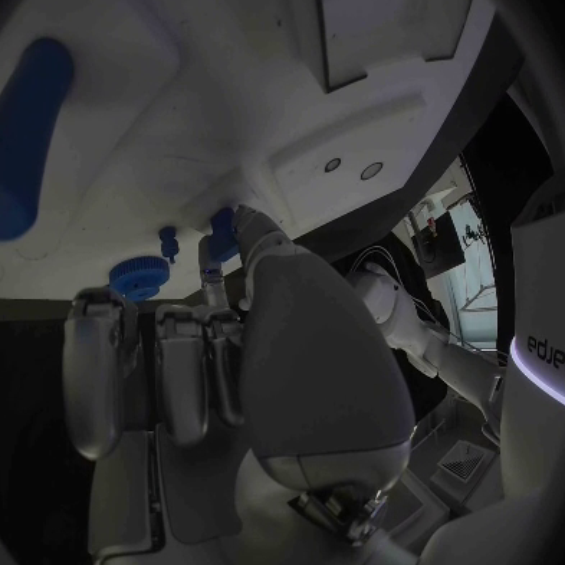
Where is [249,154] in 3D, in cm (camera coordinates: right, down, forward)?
(-1.7, -5.9, 10.1)

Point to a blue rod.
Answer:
[16, 144]

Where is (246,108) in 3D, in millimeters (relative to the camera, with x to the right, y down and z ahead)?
(-14, -63, 73)

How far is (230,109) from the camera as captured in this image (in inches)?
2.76

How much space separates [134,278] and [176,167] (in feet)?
0.338

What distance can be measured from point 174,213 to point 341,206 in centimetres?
17.7

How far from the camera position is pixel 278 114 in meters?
0.082

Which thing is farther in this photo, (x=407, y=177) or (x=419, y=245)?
(x=419, y=245)

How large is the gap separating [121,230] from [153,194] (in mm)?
37

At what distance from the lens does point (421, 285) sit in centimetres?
124.3

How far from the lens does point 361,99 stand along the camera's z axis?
0.087 m

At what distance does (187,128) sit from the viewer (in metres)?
0.068

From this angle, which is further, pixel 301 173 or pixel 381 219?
pixel 381 219

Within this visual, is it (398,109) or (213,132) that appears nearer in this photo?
(213,132)

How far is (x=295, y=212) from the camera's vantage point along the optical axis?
0.180 metres

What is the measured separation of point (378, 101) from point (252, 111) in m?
0.076

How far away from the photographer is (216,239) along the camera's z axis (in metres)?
0.122

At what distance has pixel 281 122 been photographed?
0.088 meters
